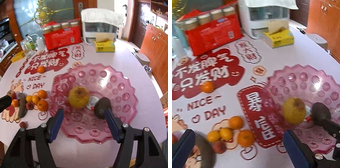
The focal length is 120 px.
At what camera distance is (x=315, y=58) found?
0.526m

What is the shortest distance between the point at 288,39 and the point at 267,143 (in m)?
0.492

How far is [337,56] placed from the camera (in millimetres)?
1637

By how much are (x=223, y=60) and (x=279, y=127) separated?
1.282ft

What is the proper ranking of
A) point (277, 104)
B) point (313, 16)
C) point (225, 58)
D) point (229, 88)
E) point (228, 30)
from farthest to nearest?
1. point (313, 16)
2. point (228, 30)
3. point (225, 58)
4. point (229, 88)
5. point (277, 104)

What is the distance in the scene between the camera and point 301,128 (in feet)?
1.009

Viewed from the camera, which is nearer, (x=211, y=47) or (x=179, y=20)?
(x=179, y=20)

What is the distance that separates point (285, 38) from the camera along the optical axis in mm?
558

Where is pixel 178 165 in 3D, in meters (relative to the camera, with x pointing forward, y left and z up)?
(0.059, 0.054, -0.058)

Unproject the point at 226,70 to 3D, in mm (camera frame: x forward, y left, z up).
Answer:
(479, 118, 58)

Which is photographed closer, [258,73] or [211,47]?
[258,73]

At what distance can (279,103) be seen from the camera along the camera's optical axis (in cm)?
34.1

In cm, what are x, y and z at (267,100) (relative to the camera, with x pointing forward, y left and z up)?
(30.5, -3.0, -4.2)

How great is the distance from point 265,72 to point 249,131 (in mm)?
250

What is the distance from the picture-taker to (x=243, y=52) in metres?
0.559

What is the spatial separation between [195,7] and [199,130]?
673 millimetres

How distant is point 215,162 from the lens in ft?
0.818

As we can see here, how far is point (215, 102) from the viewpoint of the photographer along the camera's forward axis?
1.233ft

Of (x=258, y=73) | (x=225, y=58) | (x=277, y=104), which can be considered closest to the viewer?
(x=277, y=104)

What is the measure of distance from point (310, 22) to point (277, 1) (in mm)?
1857

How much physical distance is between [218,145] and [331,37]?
7.036 ft

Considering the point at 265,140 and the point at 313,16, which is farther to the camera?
the point at 313,16

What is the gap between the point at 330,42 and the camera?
1.681 m
